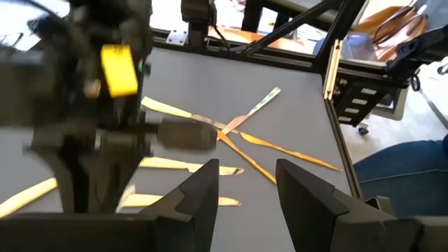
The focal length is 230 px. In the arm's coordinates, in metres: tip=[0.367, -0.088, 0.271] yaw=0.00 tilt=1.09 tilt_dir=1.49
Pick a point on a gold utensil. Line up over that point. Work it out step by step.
Gold utensil: pixel (155, 162)
Going straight down, the gripper lands: below the image
Gap right in the image ≈ -0.097 m
Gap up in the image ≈ 0.166 m
Image right, in the arm's axes = (cos(yaw), sin(yaw)) = (cos(0.00), sin(0.00)) = (1.000, 0.000)
Image up, in the arm's axes = (-sin(yaw), cos(yaw)) = (0.000, 1.000)
Move = gap right × image right + gap up × image up = -0.097 × (1.000, 0.000) + 0.166 × (0.000, 1.000) = (-0.097, 0.166) m
Target = tip + move = (0.367, -0.088) + (-0.097, 0.166) = (0.270, 0.078) m
Length of the move = √((-0.097)² + 0.166²) = 0.192 m
Lined up before moving (within 0.02 m)? 0.192 ≥ 0.02, so no
